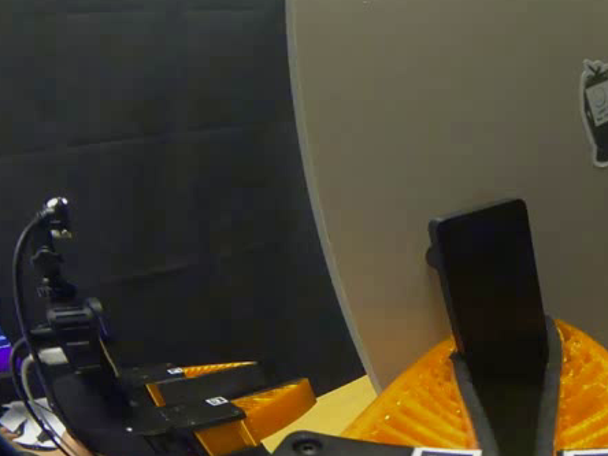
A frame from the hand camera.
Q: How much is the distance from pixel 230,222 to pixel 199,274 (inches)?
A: 8.9 in
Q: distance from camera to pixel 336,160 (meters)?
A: 0.124 m
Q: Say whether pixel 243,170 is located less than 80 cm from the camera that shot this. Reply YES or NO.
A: NO
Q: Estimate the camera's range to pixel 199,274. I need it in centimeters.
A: 142.3 cm
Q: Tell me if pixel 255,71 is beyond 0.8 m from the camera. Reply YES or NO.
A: YES
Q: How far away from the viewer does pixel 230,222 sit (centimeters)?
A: 148.5 cm
